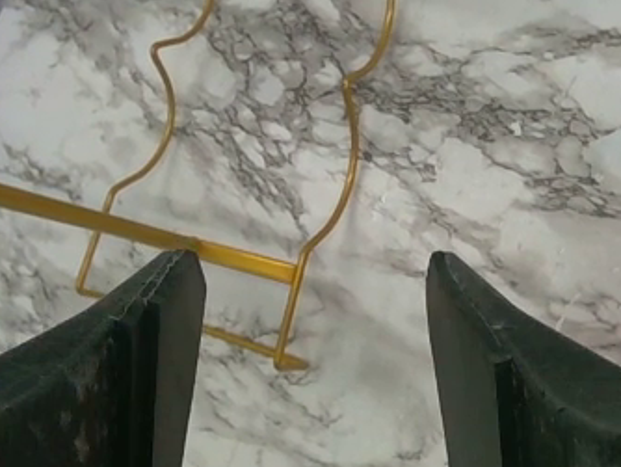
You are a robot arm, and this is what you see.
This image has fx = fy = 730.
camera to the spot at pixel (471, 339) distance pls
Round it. 4 inches.
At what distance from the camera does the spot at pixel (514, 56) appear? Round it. 17 inches.
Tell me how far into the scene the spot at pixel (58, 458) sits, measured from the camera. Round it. 3 inches.
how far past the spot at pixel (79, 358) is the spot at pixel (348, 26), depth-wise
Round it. 15 inches.
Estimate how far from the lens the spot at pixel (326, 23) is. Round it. 19 inches.
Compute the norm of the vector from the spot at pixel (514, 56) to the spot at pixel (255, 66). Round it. 7 inches.
